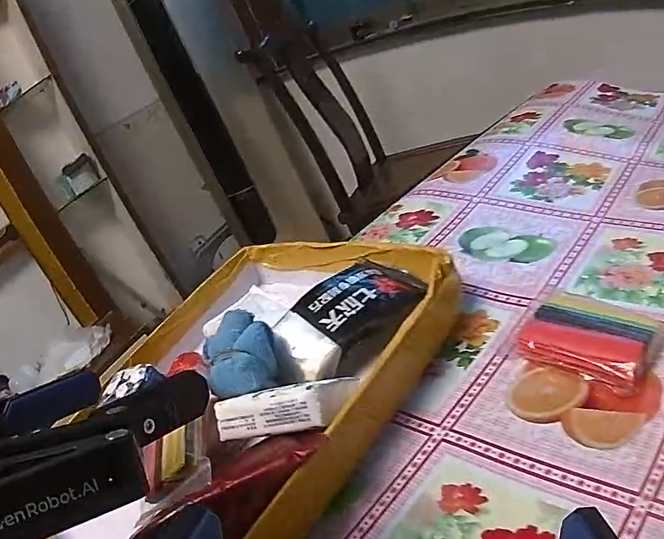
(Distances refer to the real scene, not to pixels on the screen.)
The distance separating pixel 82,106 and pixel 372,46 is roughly 1.18 m.
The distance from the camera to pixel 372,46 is 1.75 m.
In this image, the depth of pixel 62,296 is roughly 1.93 m.
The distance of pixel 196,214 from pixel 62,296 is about 0.70 m.
